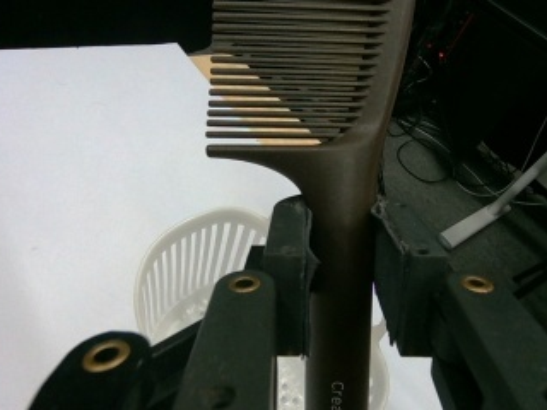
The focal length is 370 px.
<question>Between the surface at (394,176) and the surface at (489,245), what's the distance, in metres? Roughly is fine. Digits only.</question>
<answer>0.46</answer>
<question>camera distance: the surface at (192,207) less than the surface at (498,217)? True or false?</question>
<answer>True</answer>
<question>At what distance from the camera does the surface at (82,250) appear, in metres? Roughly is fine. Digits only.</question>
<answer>0.29</answer>
